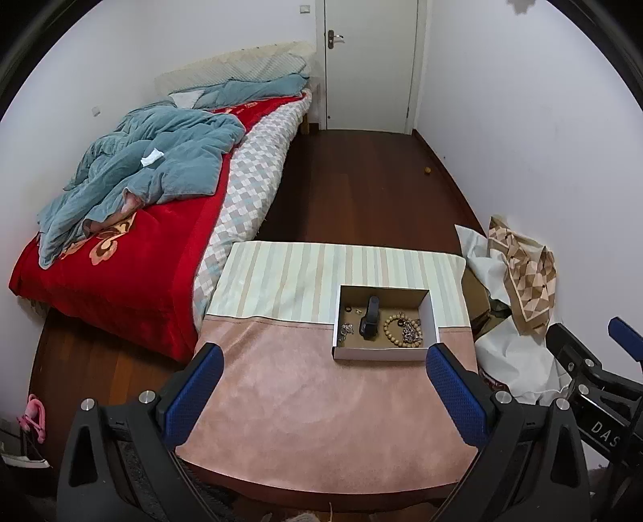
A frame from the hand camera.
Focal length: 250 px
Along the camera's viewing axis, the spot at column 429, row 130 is 166 cm out.
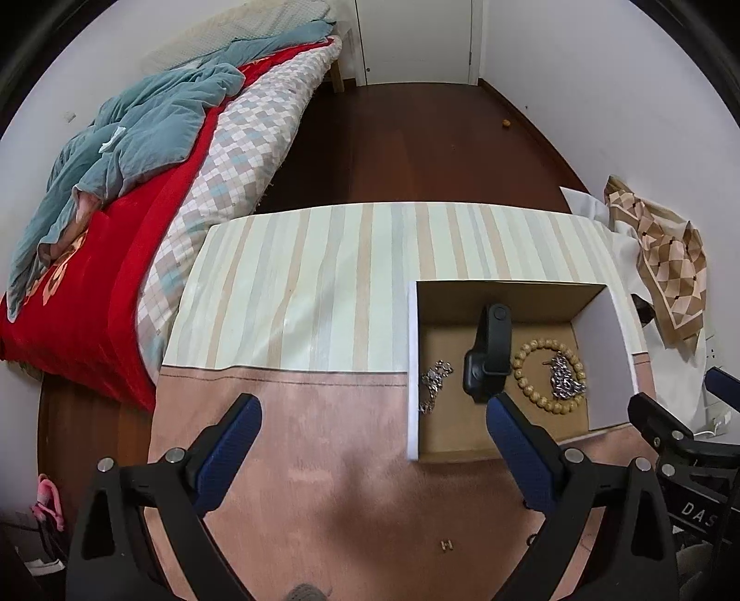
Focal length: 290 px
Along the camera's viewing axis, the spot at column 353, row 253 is 29 cm out.
